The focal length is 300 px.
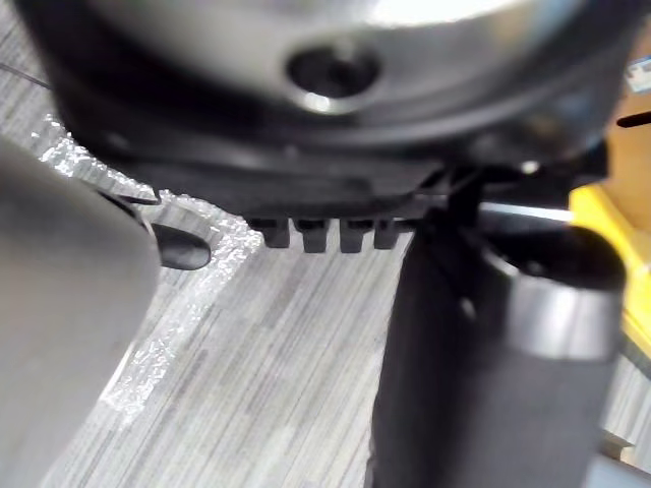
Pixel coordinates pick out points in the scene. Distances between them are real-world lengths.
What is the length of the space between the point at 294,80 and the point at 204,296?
1.947 ft

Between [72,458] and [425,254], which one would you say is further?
[72,458]

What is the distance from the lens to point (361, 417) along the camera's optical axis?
706mm

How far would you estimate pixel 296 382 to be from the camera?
0.64 meters

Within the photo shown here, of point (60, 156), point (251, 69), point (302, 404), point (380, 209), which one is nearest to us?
point (251, 69)

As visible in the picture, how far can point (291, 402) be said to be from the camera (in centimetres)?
64.5

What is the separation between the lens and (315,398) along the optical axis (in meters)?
0.66

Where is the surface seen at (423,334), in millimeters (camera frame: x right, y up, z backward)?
(14, -13, -51)

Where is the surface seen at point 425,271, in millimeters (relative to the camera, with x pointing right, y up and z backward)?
(14, -2, -51)

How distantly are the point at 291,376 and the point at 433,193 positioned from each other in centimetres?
64.8

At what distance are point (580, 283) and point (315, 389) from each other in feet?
2.25

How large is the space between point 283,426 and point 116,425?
12.03 inches

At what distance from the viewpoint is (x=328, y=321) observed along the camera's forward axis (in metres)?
0.65

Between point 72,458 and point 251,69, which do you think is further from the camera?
point 72,458

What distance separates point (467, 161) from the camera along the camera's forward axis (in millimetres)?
45

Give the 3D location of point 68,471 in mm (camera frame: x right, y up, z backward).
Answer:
(-483, -377, -527)

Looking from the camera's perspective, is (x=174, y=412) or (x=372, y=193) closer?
(x=372, y=193)

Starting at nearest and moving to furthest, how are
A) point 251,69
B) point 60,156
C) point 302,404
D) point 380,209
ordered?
point 251,69 < point 380,209 < point 60,156 < point 302,404

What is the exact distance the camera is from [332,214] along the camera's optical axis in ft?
0.26

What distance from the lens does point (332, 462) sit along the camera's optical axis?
27.30 inches

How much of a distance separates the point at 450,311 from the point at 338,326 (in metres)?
0.63

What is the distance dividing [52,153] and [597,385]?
0.72m

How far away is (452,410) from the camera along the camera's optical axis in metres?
0.05
